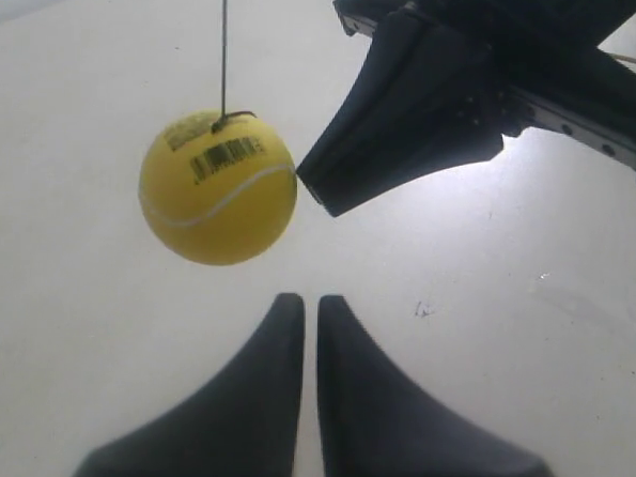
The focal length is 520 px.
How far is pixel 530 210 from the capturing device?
375 mm

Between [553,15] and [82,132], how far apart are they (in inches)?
14.28

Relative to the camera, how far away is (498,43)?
14.1cm

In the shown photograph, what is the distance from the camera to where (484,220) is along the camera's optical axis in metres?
0.362

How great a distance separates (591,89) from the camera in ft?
0.425

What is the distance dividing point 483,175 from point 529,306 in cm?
12.9

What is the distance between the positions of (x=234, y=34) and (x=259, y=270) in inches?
14.36

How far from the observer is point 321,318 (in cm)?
10.6

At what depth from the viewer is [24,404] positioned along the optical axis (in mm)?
238

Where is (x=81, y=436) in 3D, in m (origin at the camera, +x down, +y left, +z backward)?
(0.084, 0.100, -0.230)

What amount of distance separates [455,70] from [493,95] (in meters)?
0.014

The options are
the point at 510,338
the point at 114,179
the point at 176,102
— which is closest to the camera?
the point at 510,338

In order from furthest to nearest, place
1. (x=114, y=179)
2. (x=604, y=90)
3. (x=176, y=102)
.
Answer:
1. (x=176, y=102)
2. (x=114, y=179)
3. (x=604, y=90)

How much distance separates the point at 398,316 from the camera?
29.3 cm

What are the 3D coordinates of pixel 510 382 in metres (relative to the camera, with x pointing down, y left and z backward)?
(0.071, -0.096, -0.268)

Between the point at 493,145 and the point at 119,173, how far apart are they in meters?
0.284

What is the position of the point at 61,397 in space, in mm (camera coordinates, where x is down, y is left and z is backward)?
(71, 115, -242)

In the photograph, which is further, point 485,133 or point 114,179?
point 114,179

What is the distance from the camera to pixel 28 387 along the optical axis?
24.4cm

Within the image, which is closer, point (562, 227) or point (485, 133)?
point (485, 133)

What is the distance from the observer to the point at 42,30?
0.537 meters

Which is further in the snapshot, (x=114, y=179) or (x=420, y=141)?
(x=114, y=179)
